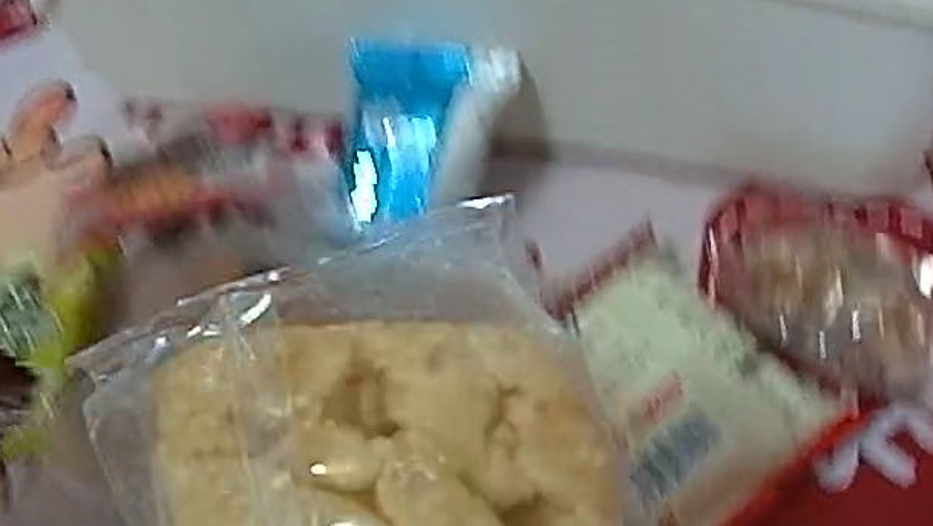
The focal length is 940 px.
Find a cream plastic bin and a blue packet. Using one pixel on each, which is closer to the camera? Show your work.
Cream plastic bin: at (664, 54), depth ≈ 23.1 cm
Blue packet: at (425, 101), depth ≈ 25.6 cm
Comparison: 23.1 < 25.6
Closer: cream plastic bin
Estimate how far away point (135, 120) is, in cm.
33.6
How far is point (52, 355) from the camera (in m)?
0.263
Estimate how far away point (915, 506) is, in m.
0.211
